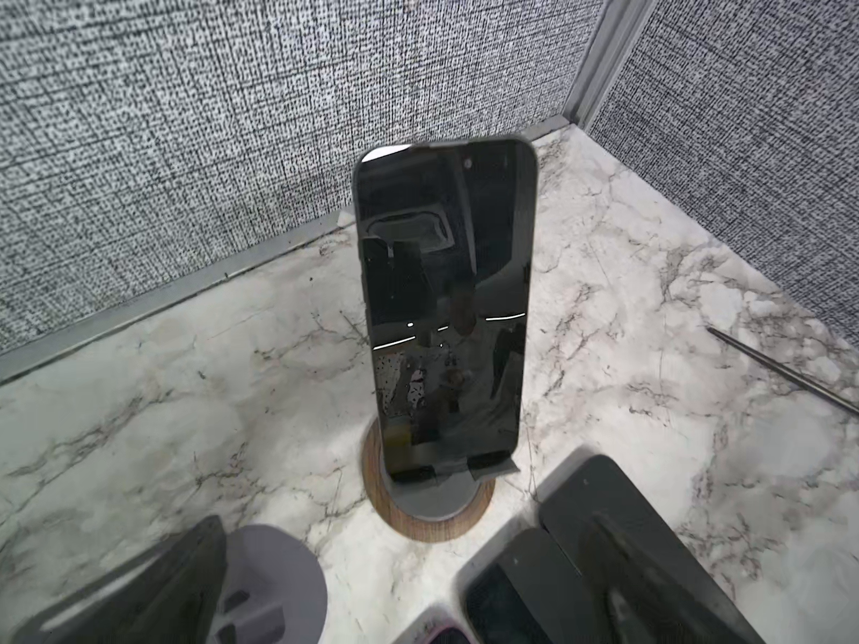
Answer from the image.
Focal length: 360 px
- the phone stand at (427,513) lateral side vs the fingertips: right
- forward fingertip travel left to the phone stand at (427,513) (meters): 0.10
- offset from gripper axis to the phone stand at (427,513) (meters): right by 0.02, then down by 0.12
